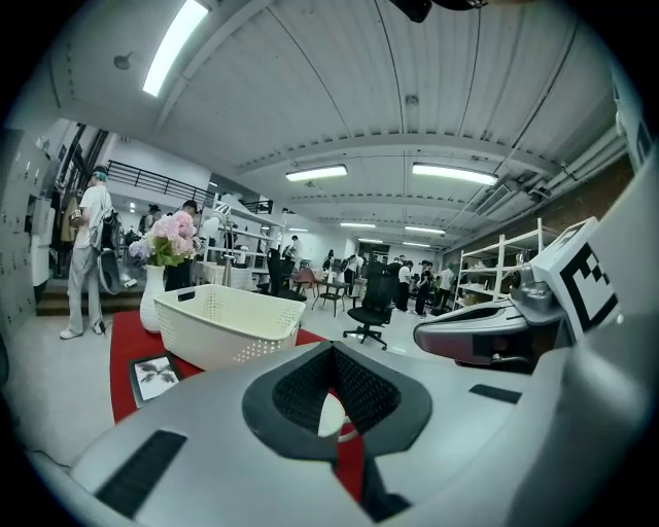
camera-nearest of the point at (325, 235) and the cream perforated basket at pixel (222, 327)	The cream perforated basket at pixel (222, 327).
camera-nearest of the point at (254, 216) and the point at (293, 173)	The point at (293, 173).
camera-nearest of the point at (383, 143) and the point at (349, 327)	The point at (383, 143).
